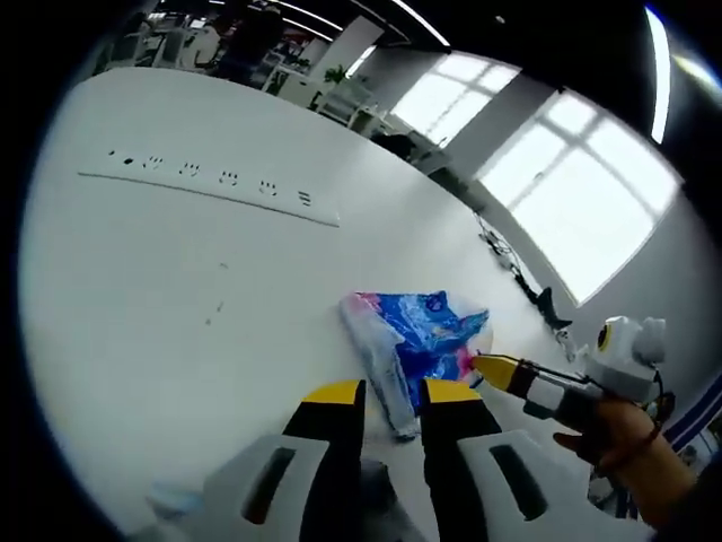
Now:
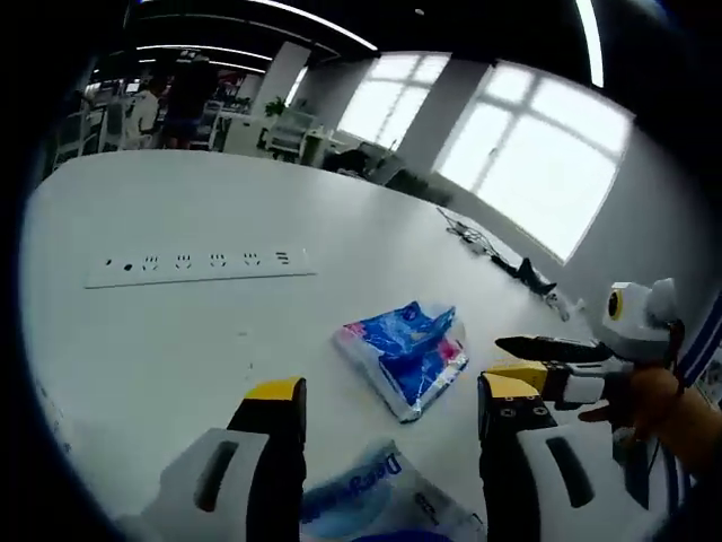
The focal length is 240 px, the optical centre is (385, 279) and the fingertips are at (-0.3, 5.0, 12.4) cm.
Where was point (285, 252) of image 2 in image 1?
[309, 194]
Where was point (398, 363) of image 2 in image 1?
[415, 358]
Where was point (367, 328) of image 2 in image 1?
[383, 304]
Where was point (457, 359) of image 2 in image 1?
[473, 373]
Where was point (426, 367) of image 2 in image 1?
[440, 373]
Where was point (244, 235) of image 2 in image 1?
[268, 167]
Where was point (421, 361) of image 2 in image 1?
[436, 364]
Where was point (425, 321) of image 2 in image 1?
[451, 317]
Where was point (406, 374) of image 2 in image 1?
[416, 376]
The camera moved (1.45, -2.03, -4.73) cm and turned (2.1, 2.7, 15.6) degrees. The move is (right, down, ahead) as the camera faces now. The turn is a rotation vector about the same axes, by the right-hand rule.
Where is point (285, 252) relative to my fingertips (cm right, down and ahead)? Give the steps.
Same point in image 1: (309, 194)
Lens distortion: too large to triangulate
Depth by eye: about 29.1 cm
Right of the camera: about -12.9 cm
Down from the camera: about -3.5 cm
Offset = (right, down, depth) - fingertips = (-12.9, -3.5, 29.1) - (-0.3, 5.0, 12.4) = (-12.6, -8.5, 16.7) cm
Between the fingers? no
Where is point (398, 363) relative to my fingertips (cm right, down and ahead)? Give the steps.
Same point in image 1: (415, 358)
Lens distortion: small
With the camera's turn undone = (415, 358) rotated by (-2.1, -2.7, -15.6) degrees = (425, 358)
Shift in x = 425 - 398 = 27 px
Pixels from centre = 425 - 385 = 40 px
Depth = (focal length * move right - pixels from centre * move ahead) / shift = (240 * 1.45 - 40 * (-4.73)) / 27 = (348 - (-189.2)) / 27 = 537.2 / 27 = 19.9 cm
Right of the camera: about 1.2 cm
Down from the camera: about 7.3 cm
Offset = (right, down, depth) - fingertips = (1.2, 7.3, 19.9) - (-0.3, 5.0, 12.4) = (1.5, 2.3, 7.5) cm
Between the fingers? no
